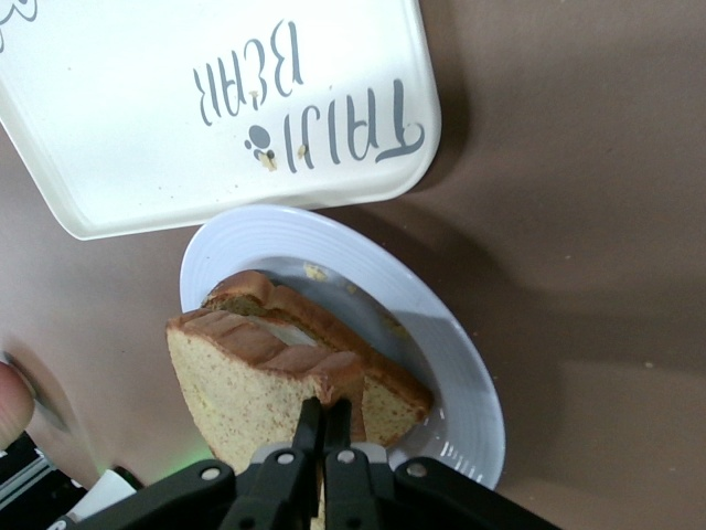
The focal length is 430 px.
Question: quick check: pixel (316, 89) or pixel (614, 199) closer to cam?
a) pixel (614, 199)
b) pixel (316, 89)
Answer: a

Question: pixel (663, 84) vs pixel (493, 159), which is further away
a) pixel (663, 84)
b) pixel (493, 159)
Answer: b

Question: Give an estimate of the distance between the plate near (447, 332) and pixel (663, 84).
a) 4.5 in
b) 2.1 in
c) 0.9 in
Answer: a

